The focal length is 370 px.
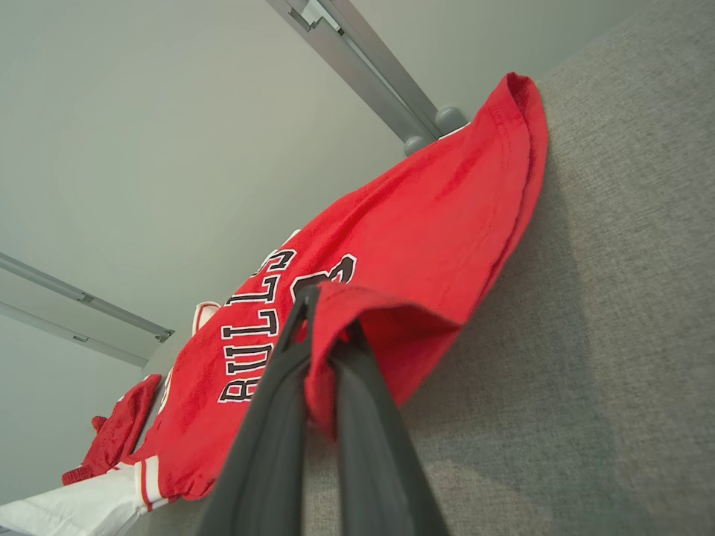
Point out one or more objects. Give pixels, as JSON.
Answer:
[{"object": "garment", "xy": [428, 246]}]

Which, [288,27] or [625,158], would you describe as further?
[288,27]

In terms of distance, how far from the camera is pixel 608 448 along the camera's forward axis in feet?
0.448

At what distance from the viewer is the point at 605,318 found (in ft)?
0.521

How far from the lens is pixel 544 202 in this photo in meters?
0.207

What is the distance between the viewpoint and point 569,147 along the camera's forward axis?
21.8 centimetres

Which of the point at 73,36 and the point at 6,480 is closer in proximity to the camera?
the point at 73,36

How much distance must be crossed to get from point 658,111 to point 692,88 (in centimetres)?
1.6

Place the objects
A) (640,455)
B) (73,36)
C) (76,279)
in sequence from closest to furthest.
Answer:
(640,455) < (73,36) < (76,279)

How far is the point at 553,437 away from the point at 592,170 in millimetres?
133

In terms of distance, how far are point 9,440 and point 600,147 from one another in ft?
3.401

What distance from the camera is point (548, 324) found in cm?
17.2

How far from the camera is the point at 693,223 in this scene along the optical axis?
156mm

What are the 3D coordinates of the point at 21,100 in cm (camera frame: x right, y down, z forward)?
(-52.7, -26.6, 49.6)

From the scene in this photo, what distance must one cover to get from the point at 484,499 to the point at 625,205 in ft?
0.468

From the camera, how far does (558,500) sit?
0.138m

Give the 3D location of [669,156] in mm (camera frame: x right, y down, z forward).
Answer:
(140, -50, 177)

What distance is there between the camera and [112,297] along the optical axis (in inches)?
34.26
